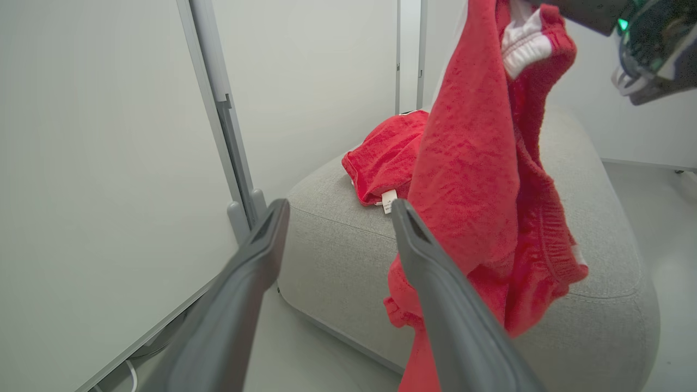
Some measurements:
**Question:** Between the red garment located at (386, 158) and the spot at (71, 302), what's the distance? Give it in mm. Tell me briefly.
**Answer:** 584 millimeters

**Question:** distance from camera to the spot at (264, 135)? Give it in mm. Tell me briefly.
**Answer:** Estimated at 740 millimeters.

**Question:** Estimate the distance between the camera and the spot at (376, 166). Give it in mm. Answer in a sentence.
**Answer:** I'd estimate 413 millimeters.

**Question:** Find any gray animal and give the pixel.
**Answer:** I can't spot any gray animal.

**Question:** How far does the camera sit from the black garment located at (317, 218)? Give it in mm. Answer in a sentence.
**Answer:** No black garment in view, so I can't say.

